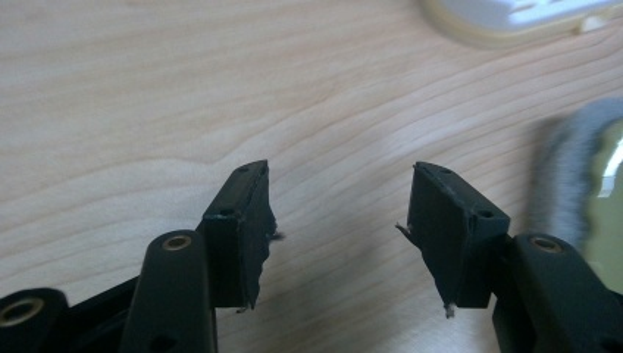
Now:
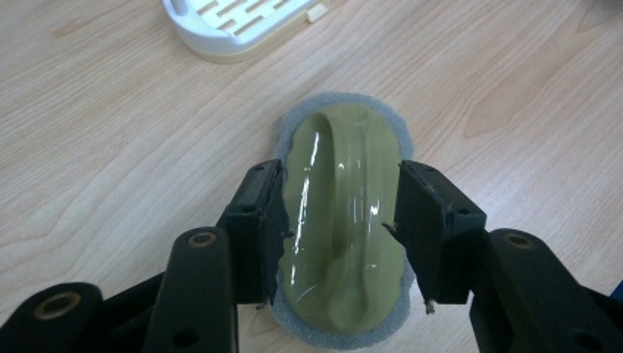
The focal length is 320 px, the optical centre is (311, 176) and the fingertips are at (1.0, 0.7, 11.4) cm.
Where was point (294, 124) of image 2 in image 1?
[599, 122]
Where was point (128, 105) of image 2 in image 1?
[349, 54]
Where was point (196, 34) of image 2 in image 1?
out of view
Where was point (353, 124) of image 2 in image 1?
out of view
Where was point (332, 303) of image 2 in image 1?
out of view
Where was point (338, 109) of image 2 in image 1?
out of view
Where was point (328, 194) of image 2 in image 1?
out of view
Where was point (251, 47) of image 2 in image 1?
[514, 34]
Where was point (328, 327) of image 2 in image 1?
out of view
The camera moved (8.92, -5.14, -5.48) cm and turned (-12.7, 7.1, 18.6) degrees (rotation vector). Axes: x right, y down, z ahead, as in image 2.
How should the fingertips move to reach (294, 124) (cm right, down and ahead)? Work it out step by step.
Same point in image 1: (599, 122)
Lens distortion: small
Without the rotation = (599, 122) rotated by (12.7, -7.1, -18.6) degrees = (515, -30)
Disparity in x = 515 - 294 = 221 px
Pixels from centre = 515 - 311 = 204 px
Depth = (focal length * move right - pixels from centre * move ahead) / disparity = (320 * 8.92 - 204 * (-5.48)) / 221 = (2854.4 - (-1117.92)) / 221 = 3972.32 / 221 = 18.0 cm
Right of the camera = (x - centre x) * depth / focal length = (294 - 311) * 18.0 / 320 = -1.0 cm
Down from the camera = (y - centre y) * depth / focal length = (124 - 176) * 18.0 / 320 = -2.9 cm
Offset = (right, down, depth) - fingertips = (-1.0, -2.9, 18.0) - (1.0, 0.7, 11.4) = (-2.0, -3.6, 6.6) cm
Is that point where the fingertips would close? no
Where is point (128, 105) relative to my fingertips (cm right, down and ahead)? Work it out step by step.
Same point in image 1: (349, 54)
Lens distortion: small
Without the rotation = (349, 54) rotated by (12.7, -7.1, -18.6) degrees = (254, -35)
Disparity in y = -35 - 105 = -140 px
Pixels from centre = -35 - 176 = -211 px
Depth = (focal length * move down - pixels from centre * move ahead) / disparity = (320 * (-5.14) - (-211) * (-5.48)) / (-140) = (-1644.8 - 1156.28) / (-140) = -2801.08 / (-140) = 20.0 cm
Right of the camera ~ -11.6 cm
Down from the camera ~ -4.5 cm
Offset = (right, down, depth) - fingertips = (-11.6, -4.5, 20.0) - (1.0, 0.7, 11.4) = (-12.6, -5.2, 8.6) cm
Is that point where the fingertips would close? no
